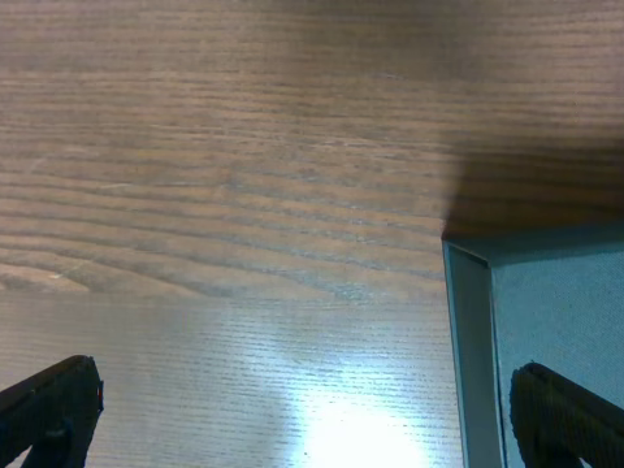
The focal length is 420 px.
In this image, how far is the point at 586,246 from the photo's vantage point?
178 millimetres

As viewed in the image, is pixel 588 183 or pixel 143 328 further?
pixel 143 328

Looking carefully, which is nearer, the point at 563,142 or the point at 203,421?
the point at 563,142

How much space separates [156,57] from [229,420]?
0.24m

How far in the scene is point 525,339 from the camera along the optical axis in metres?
0.18

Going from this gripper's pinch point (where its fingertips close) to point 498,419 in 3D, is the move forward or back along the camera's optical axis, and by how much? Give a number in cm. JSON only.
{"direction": "forward", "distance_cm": 8.8}

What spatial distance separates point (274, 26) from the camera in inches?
9.98

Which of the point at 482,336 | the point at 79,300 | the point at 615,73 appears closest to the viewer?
the point at 482,336

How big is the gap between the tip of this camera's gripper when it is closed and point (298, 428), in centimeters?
20.1

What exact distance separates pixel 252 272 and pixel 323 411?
0.330 ft

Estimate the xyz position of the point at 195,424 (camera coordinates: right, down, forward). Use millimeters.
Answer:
(-77, 127, 278)

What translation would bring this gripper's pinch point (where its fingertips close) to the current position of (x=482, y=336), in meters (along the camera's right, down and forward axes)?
(0.081, 0.013, 0.099)

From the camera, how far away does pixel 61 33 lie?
0.864ft

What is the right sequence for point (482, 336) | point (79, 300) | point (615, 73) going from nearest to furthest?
1. point (482, 336)
2. point (615, 73)
3. point (79, 300)

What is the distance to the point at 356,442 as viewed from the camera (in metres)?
0.27

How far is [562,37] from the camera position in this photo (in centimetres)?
24.2

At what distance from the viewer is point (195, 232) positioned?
10.54 inches

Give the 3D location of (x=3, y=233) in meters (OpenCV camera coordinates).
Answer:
(-0.207, 0.000, 0.278)

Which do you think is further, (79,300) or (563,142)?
(79,300)

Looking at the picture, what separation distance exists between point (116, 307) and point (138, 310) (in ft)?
0.05

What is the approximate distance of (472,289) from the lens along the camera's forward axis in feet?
0.67

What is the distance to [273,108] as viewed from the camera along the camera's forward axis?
25.8 centimetres

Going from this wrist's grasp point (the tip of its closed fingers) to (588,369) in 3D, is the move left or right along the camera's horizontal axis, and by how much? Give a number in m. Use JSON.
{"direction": "right", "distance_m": 0.118}

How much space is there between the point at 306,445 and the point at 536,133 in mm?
240

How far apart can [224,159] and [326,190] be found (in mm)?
67

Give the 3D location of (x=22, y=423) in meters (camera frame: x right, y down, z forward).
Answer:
(-0.049, 0.032, 0.070)

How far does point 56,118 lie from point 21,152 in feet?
0.11
